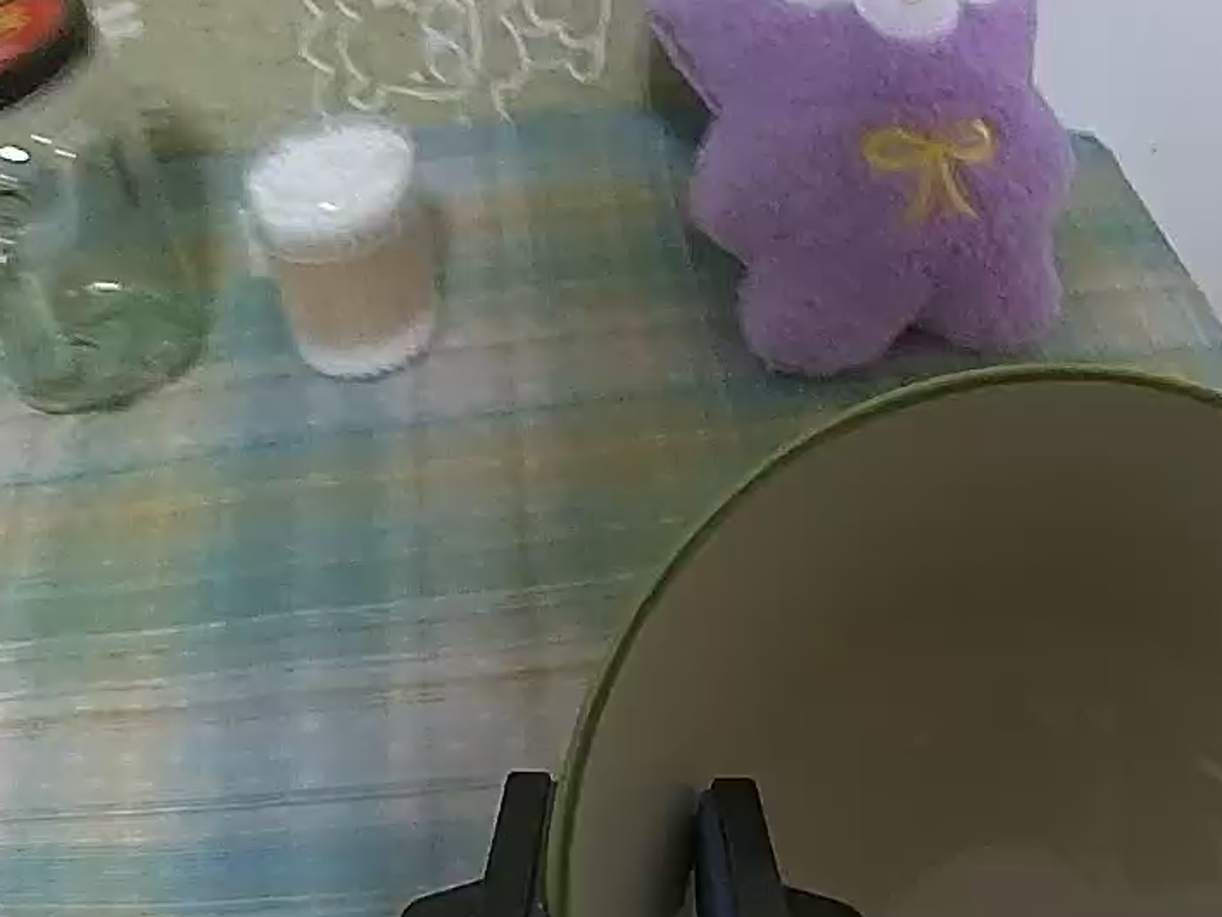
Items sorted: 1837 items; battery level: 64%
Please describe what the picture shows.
A gripper holds the rim of a large round container above a table, on which a plush toy, a small cup and a transparent green-tinted vessel are placed.
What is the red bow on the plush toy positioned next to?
The bow is yellow, not red.
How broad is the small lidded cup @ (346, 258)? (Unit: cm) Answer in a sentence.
I'd say 5.6 centimeters.
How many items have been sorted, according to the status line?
1837 items
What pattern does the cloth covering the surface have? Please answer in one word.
Plaid
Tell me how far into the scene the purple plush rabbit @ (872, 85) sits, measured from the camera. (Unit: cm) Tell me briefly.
About 29.9 centimeters.
